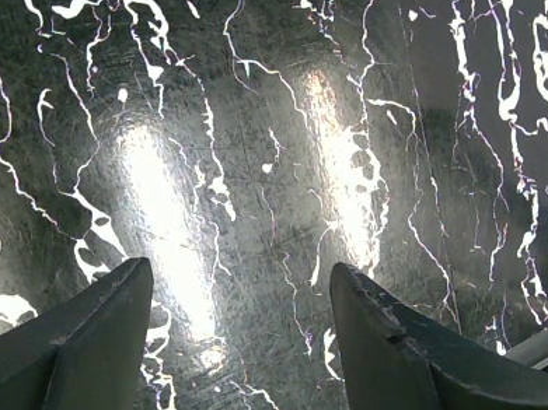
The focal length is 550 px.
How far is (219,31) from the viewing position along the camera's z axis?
29.4cm

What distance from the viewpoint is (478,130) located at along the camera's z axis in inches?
14.96

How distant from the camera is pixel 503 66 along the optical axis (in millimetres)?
383

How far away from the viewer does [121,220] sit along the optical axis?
28.4 centimetres

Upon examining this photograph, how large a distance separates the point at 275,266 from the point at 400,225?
0.301ft

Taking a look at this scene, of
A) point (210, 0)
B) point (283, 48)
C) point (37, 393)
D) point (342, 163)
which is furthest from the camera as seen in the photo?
point (342, 163)

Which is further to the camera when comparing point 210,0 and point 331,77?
point 331,77

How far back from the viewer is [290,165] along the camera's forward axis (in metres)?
0.322

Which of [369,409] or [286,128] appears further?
[286,128]

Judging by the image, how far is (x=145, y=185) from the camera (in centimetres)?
28.7

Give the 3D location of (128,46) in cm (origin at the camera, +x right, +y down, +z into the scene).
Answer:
(-7.4, -8.1, 27.4)

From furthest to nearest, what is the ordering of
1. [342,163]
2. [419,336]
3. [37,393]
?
[342,163], [419,336], [37,393]

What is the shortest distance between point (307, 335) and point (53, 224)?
0.166 m

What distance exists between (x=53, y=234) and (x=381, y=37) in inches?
8.79

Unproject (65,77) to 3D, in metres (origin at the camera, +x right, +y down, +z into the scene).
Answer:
(-0.103, -0.063, 0.263)

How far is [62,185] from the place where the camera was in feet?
0.882

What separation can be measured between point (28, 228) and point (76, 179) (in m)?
0.033

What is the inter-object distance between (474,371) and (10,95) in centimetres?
24.6

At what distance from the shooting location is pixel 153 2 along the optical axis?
0.277m

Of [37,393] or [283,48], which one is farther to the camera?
[283,48]

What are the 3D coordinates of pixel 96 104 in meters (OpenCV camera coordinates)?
(-0.090, -0.051, 0.271)

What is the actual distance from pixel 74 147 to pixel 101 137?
0.56 inches

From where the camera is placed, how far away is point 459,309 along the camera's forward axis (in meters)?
0.393
